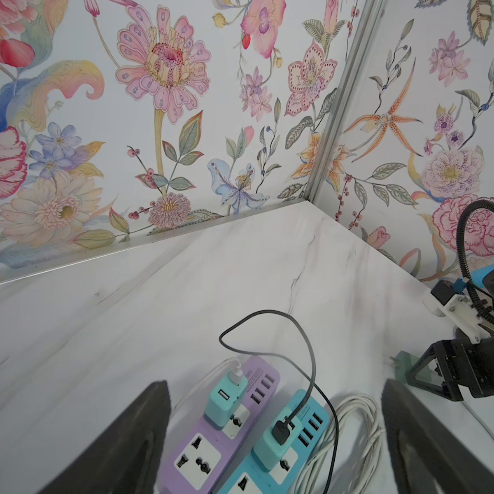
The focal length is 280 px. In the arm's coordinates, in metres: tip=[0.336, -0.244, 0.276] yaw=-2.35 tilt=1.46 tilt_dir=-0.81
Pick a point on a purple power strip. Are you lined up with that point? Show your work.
Purple power strip: pixel (223, 431)
Going straight down, the gripper lands: below the picture
Error right in the picture ≈ 0.001 m
Error up in the picture ≈ 0.089 m
Picture right, in the arm's axes = (cos(yaw), sin(yaw)) = (cos(-2.35), sin(-2.35)) = (-0.703, -0.711)
Picture up, in the arm's axes = (-sin(yaw), cos(yaw)) = (0.711, -0.703)
Move = error right · picture right + error up · picture up = 0.001 · (-0.703, -0.711) + 0.089 · (0.711, -0.703) = (0.063, -0.063) m
Goal = tip + move = (0.336, -0.244) + (0.063, -0.063) = (0.399, -0.307) m
Distance to move = √(0.063² + (-0.063)²) = 0.089 m
Lined up (within 0.02 m)? 0.089 ≥ 0.02, so no
